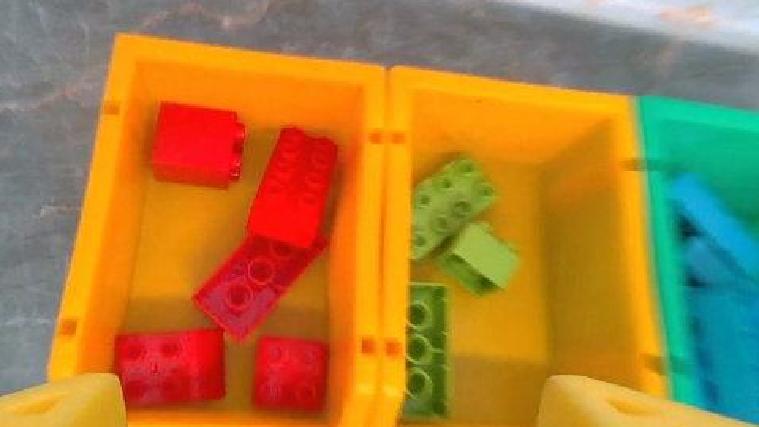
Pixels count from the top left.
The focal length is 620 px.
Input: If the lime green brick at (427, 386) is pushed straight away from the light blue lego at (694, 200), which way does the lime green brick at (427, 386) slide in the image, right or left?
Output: Left
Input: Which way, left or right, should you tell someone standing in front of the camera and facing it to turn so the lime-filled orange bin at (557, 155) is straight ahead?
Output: Left
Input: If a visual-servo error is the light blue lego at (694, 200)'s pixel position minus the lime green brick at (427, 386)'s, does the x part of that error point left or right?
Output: Right
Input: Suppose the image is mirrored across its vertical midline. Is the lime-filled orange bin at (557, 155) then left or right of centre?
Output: Left
